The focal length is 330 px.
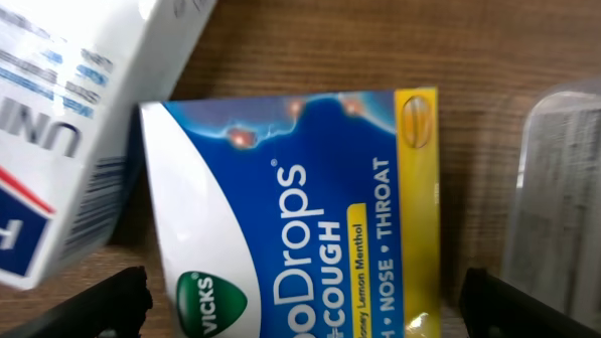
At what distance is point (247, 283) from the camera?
89 mm

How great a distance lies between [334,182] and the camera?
90 millimetres

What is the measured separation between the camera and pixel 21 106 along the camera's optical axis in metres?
0.07

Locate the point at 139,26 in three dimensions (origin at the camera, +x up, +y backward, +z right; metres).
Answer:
(0.033, -0.075, -0.037)

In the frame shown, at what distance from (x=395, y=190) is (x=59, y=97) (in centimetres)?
8.6

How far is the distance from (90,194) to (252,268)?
0.05 metres

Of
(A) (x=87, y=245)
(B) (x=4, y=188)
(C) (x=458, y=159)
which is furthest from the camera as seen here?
(C) (x=458, y=159)

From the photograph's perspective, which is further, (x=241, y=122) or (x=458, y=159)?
(x=458, y=159)

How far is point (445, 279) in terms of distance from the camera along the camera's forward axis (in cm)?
12.5

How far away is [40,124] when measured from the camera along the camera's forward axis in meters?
0.07

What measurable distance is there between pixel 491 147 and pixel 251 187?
0.305 feet

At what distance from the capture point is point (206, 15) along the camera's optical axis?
0.339 feet

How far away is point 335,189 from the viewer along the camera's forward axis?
3.54 inches

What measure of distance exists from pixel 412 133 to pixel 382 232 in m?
0.03

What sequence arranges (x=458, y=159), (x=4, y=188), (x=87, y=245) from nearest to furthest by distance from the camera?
(x=4, y=188) → (x=87, y=245) → (x=458, y=159)

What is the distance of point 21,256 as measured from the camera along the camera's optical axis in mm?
78

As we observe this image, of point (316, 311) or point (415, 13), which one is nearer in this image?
point (316, 311)

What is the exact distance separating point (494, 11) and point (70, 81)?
0.14m

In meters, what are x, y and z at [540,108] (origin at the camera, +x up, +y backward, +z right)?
(0.023, -0.121, 0.091)

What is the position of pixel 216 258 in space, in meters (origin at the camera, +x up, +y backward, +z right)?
(-0.024, -0.088, -0.022)

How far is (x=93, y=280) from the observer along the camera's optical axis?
11.4 centimetres

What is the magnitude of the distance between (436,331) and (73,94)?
4.56 inches
